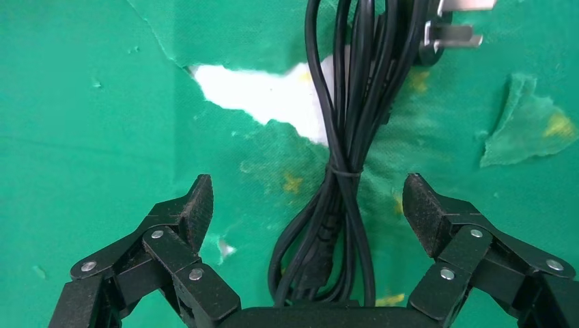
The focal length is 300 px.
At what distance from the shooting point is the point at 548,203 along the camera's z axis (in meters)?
0.166

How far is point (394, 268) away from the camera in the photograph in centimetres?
19.4

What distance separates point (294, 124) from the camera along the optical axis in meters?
0.192

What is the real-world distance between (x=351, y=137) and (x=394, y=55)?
4.5cm

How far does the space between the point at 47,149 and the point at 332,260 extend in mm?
252

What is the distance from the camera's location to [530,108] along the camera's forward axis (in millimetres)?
160

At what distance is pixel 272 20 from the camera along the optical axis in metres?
0.184

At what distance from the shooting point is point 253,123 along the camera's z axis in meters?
0.199

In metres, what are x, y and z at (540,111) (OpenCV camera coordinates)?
(0.135, -0.030, 0.159)

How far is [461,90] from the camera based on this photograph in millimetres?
166

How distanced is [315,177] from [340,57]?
7.6 cm

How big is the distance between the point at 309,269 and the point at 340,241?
0.027 meters

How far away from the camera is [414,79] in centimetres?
17.1

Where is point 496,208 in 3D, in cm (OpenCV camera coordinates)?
(12.1, 2.4, 17.3)

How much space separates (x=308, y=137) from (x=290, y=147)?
0.014 m

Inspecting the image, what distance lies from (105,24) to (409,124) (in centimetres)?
22.4

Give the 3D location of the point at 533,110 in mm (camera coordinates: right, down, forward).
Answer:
(132, -31, 160)

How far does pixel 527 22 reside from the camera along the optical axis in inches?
6.06
